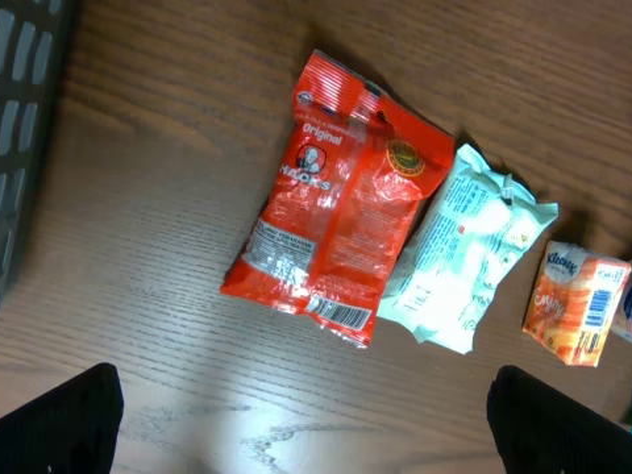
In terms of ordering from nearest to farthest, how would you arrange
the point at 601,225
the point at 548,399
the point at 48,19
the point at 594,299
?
the point at 548,399 → the point at 48,19 → the point at 594,299 → the point at 601,225

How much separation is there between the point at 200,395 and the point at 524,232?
0.858 ft

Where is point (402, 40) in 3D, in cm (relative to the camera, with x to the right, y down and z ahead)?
(5.6, -12.9, 28.0)

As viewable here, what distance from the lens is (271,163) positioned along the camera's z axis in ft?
0.947

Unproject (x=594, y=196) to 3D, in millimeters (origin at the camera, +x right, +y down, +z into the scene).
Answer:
(205, -29, 320)

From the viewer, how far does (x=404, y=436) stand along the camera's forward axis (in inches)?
13.76

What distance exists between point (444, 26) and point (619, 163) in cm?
16.4

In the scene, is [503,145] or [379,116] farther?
[503,145]

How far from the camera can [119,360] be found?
1.012 ft

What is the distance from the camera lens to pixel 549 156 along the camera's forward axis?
12.16 inches

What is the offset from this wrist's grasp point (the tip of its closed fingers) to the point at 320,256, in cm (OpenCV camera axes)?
(0.7, -2.2, 17.7)

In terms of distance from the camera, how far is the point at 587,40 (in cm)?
29.4

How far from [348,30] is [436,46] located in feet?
0.196

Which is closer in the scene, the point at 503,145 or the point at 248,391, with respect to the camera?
the point at 503,145

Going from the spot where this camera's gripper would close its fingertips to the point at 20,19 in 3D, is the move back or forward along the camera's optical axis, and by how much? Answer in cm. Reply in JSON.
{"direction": "forward", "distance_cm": 8.5}

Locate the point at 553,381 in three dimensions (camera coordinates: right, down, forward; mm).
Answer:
(193, 118, 352)

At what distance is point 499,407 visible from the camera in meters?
0.092

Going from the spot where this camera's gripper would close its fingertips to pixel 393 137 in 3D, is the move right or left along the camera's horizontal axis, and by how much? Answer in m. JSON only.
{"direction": "right", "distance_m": 0.052}

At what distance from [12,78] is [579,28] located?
33.9cm

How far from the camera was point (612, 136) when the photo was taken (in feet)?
1.019

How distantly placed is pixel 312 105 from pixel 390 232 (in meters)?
0.092

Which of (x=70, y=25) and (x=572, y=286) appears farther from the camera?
(x=572, y=286)

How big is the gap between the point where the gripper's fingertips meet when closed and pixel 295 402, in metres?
0.255

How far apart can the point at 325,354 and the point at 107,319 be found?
16.2 centimetres

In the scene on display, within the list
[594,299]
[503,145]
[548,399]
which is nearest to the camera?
[548,399]

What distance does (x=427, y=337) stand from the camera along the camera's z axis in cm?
31.4

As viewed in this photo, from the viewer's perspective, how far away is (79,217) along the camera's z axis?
0.283 meters
